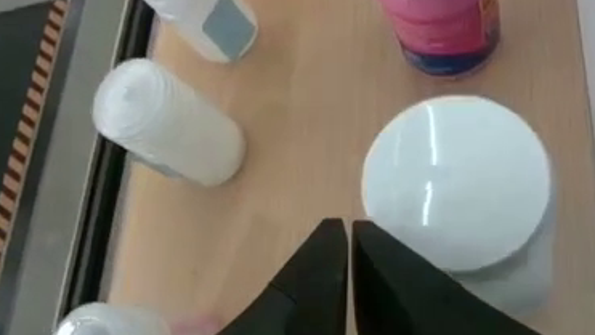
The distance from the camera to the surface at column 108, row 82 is 182 millimetres.
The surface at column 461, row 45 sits 177 millimetres from the camera.
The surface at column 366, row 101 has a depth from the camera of 214 millimetres.
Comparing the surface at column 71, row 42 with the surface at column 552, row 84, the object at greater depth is the surface at column 71, row 42.
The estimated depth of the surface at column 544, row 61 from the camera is 191 millimetres.
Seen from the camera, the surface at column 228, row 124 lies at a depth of 217 millimetres.
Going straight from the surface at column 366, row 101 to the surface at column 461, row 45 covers 48 millimetres.
